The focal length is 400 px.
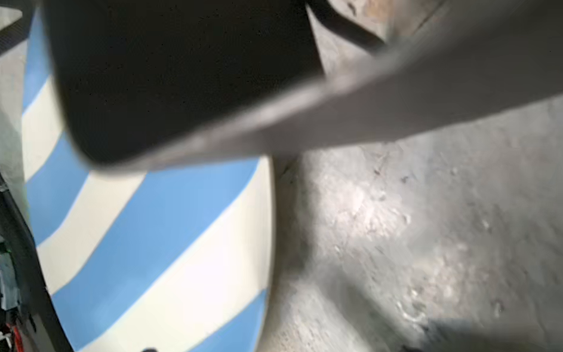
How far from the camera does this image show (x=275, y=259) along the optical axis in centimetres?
13.0

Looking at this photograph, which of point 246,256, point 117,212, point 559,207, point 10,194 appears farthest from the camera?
point 10,194

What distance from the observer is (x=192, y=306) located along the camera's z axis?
146mm

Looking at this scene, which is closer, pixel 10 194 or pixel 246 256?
pixel 246 256

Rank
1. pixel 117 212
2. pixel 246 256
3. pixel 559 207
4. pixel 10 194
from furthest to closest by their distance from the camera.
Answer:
pixel 10 194 → pixel 117 212 → pixel 246 256 → pixel 559 207

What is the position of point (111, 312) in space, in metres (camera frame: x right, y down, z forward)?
(-0.077, 0.057, 0.187)

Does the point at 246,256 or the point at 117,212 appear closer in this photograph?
the point at 246,256

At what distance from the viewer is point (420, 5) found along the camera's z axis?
0.292 ft

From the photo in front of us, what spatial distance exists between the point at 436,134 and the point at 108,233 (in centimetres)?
14.4

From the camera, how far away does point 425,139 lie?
94 millimetres

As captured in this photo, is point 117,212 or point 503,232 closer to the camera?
point 503,232

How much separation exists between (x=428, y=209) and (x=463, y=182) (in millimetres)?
10

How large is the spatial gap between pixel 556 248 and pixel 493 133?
0.078 ft

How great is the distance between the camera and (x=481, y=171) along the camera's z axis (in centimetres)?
8.8

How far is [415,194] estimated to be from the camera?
0.10m

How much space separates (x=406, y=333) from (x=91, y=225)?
149mm

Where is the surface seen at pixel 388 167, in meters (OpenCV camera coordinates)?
(0.027, -0.002, 0.102)

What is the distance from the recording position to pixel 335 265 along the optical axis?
11.6 cm

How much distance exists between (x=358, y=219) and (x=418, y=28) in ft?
0.15

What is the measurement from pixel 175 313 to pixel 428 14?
12.8cm

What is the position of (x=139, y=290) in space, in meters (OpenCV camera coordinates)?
(-0.059, 0.044, 0.169)

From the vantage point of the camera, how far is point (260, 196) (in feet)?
0.38

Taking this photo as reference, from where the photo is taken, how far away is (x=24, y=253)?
0.901 ft
